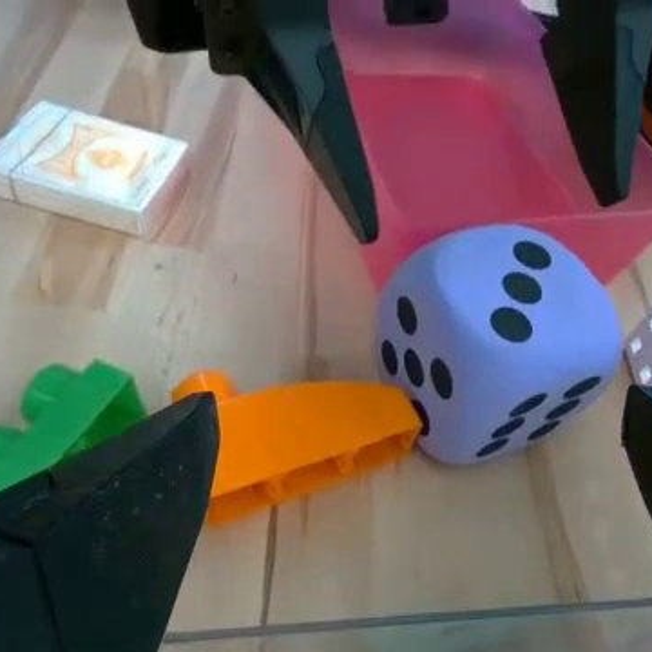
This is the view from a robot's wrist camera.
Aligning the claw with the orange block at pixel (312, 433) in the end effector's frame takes 0.038 m left and 0.069 m down.
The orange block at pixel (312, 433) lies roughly 0.135 m from the fingertips.
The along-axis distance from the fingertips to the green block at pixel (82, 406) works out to 0.102 m.
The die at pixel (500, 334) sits 0.218 m from the camera.
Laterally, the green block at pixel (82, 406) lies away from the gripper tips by 0.123 m left.
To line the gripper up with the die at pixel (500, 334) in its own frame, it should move 0.034 m right and 0.025 m down.
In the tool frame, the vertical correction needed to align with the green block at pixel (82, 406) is 0.052 m down.
